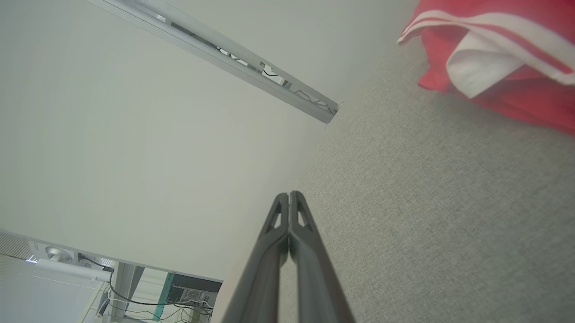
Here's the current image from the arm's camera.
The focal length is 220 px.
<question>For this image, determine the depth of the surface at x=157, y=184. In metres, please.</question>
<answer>0.822m.</answer>
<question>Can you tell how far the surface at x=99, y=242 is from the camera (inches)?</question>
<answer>38.7in.</answer>
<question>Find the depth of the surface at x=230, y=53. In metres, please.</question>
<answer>0.594m.</answer>
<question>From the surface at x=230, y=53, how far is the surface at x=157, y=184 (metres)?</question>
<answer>0.539m.</answer>
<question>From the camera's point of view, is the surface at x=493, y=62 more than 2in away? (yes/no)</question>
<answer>Yes.</answer>
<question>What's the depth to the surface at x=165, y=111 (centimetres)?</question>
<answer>67.3cm.</answer>
